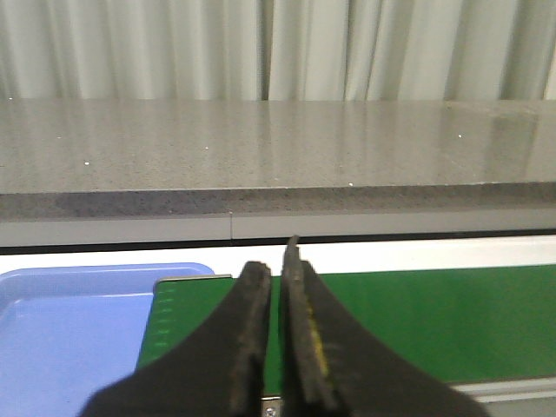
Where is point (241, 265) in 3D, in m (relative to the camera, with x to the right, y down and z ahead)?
(-0.050, 0.102, 0.591)

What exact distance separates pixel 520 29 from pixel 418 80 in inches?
11.27

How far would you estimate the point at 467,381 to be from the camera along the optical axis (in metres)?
0.331

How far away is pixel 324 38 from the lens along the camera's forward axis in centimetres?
103.7

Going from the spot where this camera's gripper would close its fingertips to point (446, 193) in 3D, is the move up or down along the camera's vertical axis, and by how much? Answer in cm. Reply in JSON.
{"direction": "up", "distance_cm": 3.0}

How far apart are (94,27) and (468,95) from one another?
976 mm

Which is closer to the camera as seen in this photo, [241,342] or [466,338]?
[241,342]

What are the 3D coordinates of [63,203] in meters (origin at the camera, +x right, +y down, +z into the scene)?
(-0.287, 0.017, 0.578)

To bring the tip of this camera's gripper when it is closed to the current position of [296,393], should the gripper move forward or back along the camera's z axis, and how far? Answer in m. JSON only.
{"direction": "back", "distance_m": 0.033}

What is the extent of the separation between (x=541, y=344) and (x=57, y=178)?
60.7 cm

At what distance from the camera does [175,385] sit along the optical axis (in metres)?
0.055

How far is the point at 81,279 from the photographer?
1.683 ft

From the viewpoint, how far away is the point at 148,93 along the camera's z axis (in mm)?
1053

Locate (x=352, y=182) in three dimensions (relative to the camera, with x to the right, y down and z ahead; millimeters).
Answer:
(108, -14, 626)

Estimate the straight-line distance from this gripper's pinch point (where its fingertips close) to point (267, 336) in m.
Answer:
0.020

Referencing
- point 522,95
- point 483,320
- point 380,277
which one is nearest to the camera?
point 483,320

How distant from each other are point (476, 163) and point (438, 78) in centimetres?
49.8

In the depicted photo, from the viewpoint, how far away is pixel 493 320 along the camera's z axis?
1.293 feet

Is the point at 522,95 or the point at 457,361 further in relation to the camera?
the point at 522,95

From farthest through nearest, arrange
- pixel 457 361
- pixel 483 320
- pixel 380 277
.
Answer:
pixel 380 277 > pixel 483 320 > pixel 457 361

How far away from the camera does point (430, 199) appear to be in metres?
0.633

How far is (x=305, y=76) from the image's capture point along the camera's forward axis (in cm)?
108.0

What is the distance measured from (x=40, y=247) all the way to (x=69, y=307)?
159 mm

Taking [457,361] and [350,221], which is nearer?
[457,361]

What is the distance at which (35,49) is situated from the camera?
3.349ft

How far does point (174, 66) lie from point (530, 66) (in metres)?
0.940

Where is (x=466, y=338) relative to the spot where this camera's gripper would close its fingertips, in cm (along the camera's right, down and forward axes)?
(16.3, 9.4, 25.6)
